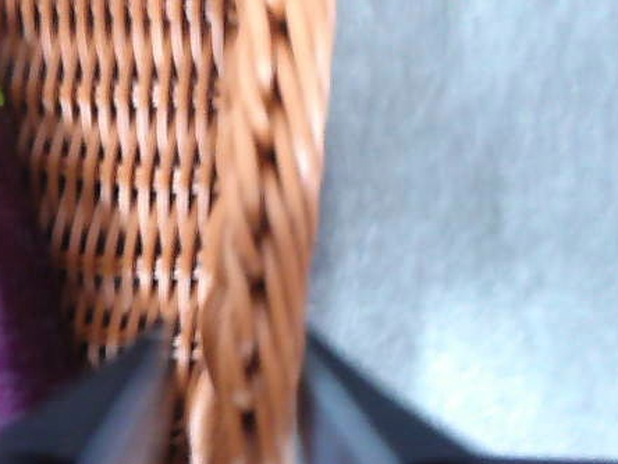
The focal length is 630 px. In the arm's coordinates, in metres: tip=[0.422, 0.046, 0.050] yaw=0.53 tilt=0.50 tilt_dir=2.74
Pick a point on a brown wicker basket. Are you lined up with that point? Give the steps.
Brown wicker basket: pixel (156, 10)
Spot straight below the gripper: (235, 331)
Error right in the image ≈ -0.027 m
Error up in the image ≈ 0.076 m
Image right, in the arm's axes = (cos(yaw), sin(yaw)) = (cos(0.53), sin(0.53)) = (0.863, 0.506)
Image up, in the arm's axes = (-sin(yaw), cos(yaw)) = (-0.506, 0.863)
Move = error right × image right + error up × image up = -0.027 × (0.863, 0.506) + 0.076 × (-0.506, 0.863) = (-0.062, 0.052) m
Goal = tip + move = (0.422, 0.046) + (-0.062, 0.052) = (0.360, 0.098) m
Length of the move = √((-0.062)² + 0.052²) = 0.081 m
Lined up (within 0.02 m)? 0.081 ≥ 0.02, so no
